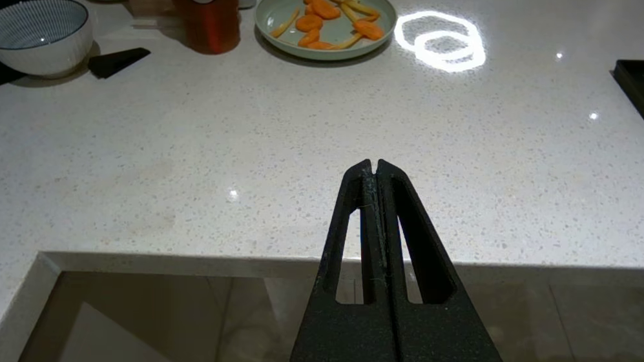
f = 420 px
Camera distance of pixel (618, 206)?
a) 8.9 inches
b) 16.0 inches
-> b
Need depth of pixel (484, 109) from the camera.
a) 12.6 inches
b) 8.0 inches
c) 31.0 inches
d) 19.8 inches
-> d
Please determine how far apart pixel (320, 79) and pixel (484, 109) are.
a) 8.1 inches
b) 13.5 inches
-> a
